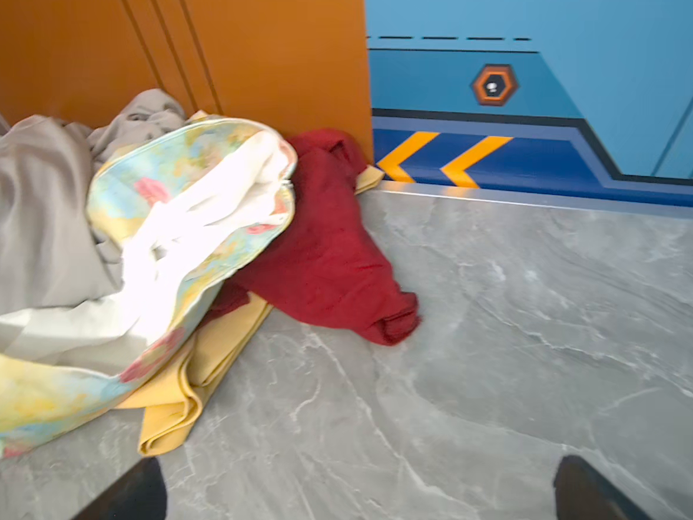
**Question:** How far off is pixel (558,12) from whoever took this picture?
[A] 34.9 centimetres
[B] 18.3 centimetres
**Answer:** A

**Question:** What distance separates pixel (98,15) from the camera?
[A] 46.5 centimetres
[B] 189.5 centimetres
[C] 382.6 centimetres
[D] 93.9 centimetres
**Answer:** A

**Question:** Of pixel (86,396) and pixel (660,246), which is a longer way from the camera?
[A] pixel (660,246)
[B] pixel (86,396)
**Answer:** A

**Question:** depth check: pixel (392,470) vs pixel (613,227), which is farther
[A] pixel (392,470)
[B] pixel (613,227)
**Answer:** B

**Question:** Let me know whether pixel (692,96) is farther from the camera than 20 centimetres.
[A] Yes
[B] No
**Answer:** A

